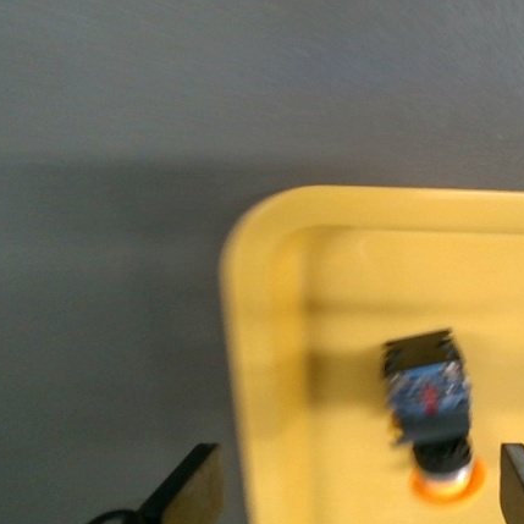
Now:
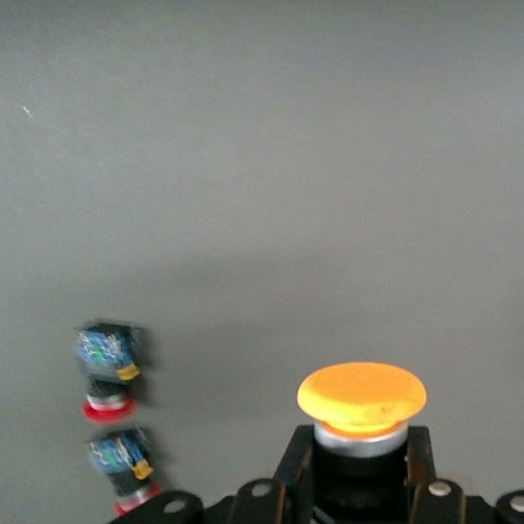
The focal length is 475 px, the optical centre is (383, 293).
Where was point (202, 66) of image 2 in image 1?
out of view
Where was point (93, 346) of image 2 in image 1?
out of view
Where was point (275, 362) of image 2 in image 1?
out of view
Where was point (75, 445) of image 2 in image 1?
out of view
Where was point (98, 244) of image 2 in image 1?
out of view
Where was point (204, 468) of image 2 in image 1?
out of view
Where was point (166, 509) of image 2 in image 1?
on the gripper
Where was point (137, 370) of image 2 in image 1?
out of view
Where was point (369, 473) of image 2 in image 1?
moved
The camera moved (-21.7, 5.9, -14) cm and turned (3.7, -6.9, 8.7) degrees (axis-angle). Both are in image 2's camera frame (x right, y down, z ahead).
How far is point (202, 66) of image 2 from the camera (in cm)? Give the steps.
Match in image 1: out of view, so can't triangulate
Estimated depth ~ 33.2 cm
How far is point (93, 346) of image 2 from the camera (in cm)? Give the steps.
Match in image 1: out of view, so can't triangulate
Estimated depth ~ 38.1 cm
